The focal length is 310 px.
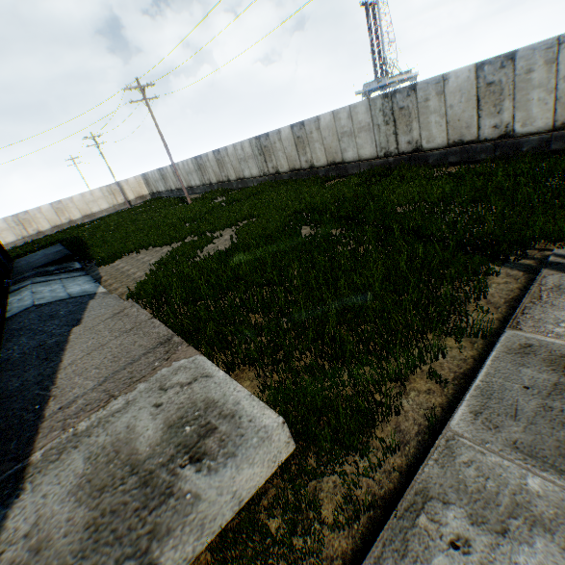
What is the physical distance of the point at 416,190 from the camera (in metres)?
11.2

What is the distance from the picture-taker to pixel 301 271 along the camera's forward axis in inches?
298

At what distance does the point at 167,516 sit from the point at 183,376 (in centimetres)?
206

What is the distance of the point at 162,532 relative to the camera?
295 cm

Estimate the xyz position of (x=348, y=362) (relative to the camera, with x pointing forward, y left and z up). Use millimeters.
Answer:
(4909, -1064, -1265)

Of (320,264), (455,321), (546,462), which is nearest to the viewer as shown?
(546,462)

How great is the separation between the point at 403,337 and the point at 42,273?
18548 millimetres

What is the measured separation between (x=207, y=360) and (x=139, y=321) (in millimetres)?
3012

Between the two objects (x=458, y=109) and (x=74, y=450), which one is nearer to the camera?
(x=74, y=450)

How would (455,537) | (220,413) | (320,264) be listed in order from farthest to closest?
(320,264)
(220,413)
(455,537)

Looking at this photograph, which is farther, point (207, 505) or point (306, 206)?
point (306, 206)

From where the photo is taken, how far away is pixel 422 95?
13.3 m

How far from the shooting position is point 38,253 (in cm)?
2338

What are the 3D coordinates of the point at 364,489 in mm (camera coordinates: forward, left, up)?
(3353, -887, -2227)

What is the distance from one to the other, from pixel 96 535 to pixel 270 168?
75.8 ft

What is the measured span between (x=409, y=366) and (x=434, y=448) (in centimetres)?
122

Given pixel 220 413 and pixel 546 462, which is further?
pixel 220 413

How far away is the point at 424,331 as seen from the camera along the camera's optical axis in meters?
4.81

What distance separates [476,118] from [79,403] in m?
15.9

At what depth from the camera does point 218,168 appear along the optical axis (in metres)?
28.9

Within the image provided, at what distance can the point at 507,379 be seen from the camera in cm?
373

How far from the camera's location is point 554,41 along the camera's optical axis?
965 cm

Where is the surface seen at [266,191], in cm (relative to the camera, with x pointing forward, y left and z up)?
(2117, 110, 635)
